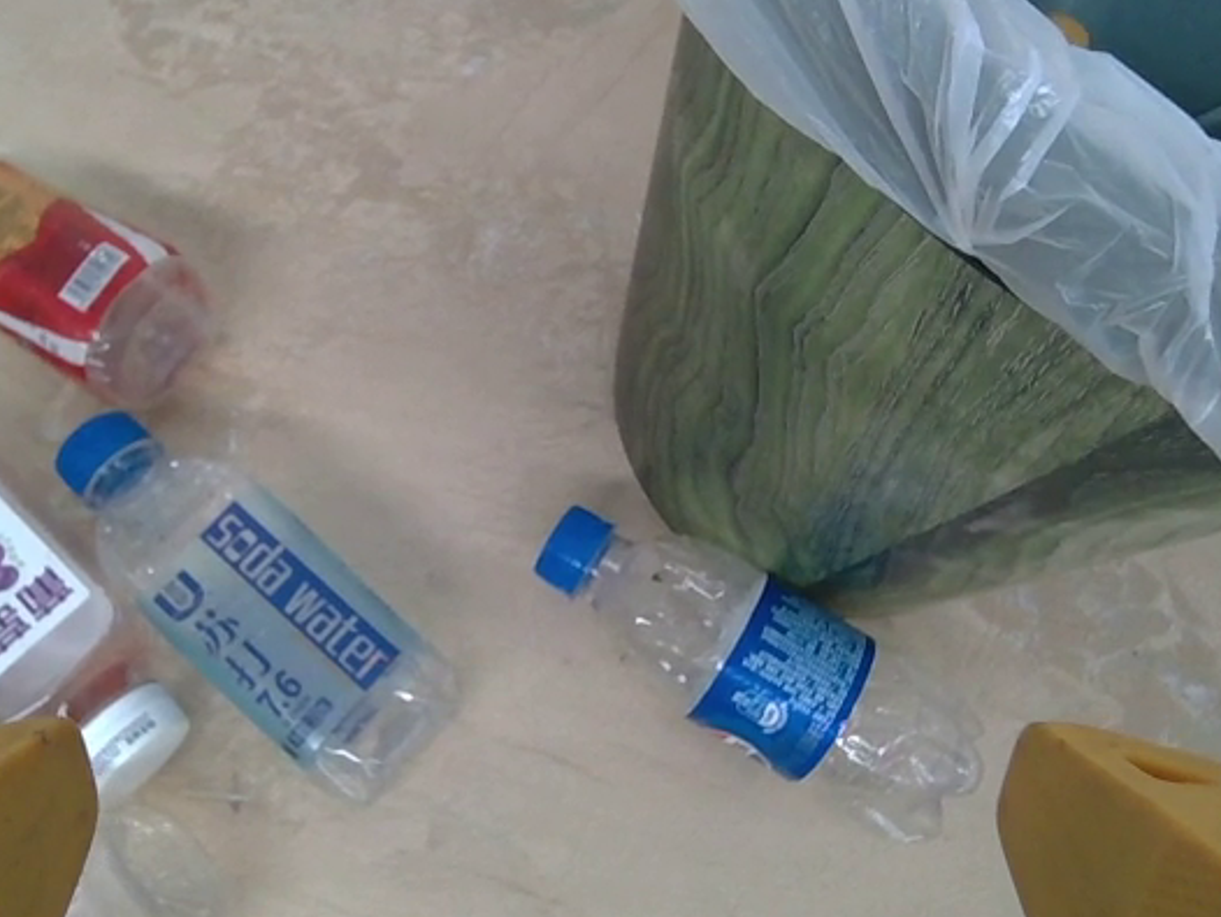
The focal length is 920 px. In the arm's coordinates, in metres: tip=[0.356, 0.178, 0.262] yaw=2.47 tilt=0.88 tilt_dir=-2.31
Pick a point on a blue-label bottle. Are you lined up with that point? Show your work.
Blue-label bottle: pixel (767, 676)
Spot straight below the gripper: (491, 814)
Gap right in the picture ≈ 0.085 m
Gap up in the picture ≈ 0.039 m
Picture right, in the arm's axes = (cos(yaw), sin(yaw)) = (cos(2.47), sin(2.47)) = (-0.783, 0.622)
Picture up, in the arm's axes = (-sin(yaw), cos(yaw)) = (-0.622, -0.783)
Move = gap right × picture right + gap up × picture up = 0.085 × (-0.783, 0.622) + 0.039 × (-0.622, -0.783) = (-0.091, 0.022) m
Goal = tip + move = (0.356, 0.178) + (-0.091, 0.022) = (0.265, 0.200) m
Distance to move = √((-0.091)² + 0.022²) = 0.094 m
Lined up (within 0.02 m)? 0.094 ≥ 0.02, so no
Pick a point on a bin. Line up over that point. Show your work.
Bin: pixel (802, 372)
Spot straight below the gripper: (491, 814)
Gap right in the picture ≈ 0.064 m
Gap up in the picture ≈ 0.089 m
Picture right, in the arm's axes = (cos(yaw), sin(yaw)) = (cos(2.47), sin(2.47)) = (-0.783, 0.622)
Picture up, in the arm's axes = (-sin(yaw), cos(yaw)) = (-0.622, -0.783)
Move = gap right × picture right + gap up × picture up = 0.064 × (-0.783, 0.622) + 0.089 × (-0.622, -0.783) = (-0.105, -0.030) m
Goal = tip + move = (0.356, 0.178) + (-0.105, -0.030) = (0.251, 0.148) m
Distance to move = √((-0.105)² + (-0.030)²) = 0.109 m
Already lined up (within 0.02 m)? 0.109 ≥ 0.02, so no
